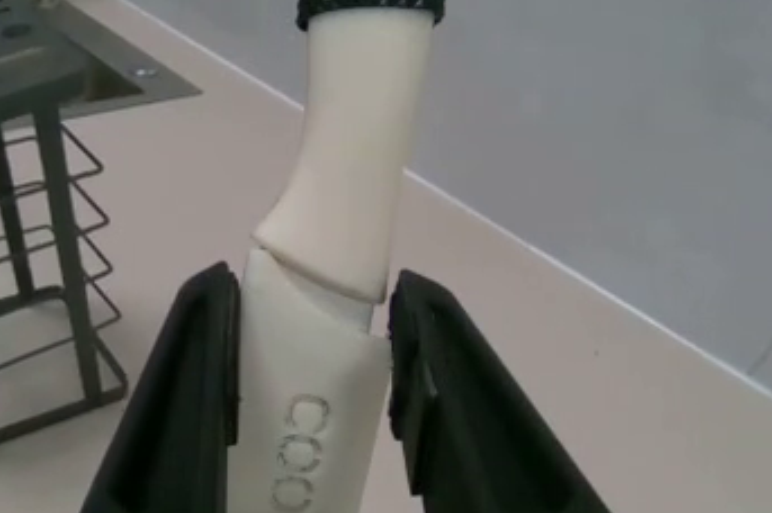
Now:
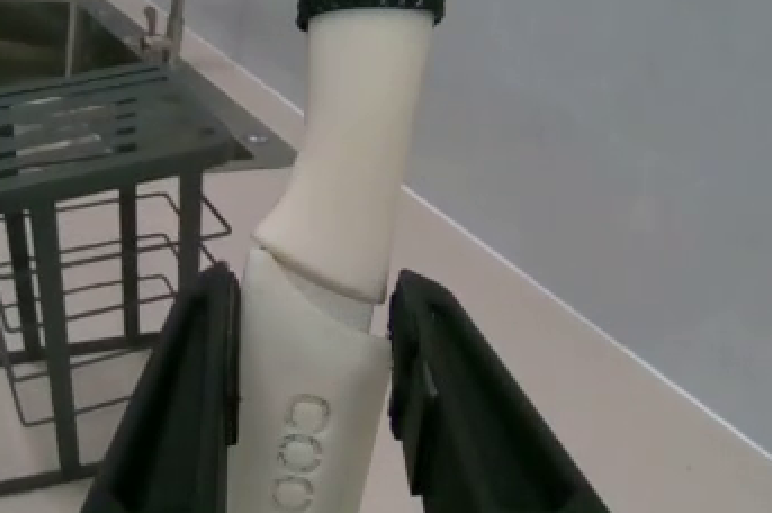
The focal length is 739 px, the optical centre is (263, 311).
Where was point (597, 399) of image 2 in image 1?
[506, 300]
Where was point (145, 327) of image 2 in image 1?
[39, 282]
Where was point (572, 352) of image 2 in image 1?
[479, 257]
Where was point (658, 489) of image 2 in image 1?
[569, 381]
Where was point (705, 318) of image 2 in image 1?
[603, 209]
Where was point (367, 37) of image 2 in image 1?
moved
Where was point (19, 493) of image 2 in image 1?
out of view
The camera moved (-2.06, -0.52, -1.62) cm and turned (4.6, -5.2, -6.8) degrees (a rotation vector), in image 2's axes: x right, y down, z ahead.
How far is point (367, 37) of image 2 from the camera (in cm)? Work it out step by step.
Match in image 1: it moved, so can't triangulate
Depth ≈ 9.9 cm
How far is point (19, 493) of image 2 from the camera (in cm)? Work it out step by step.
Match in image 1: out of view, so can't triangulate
Depth ≈ 43.3 cm
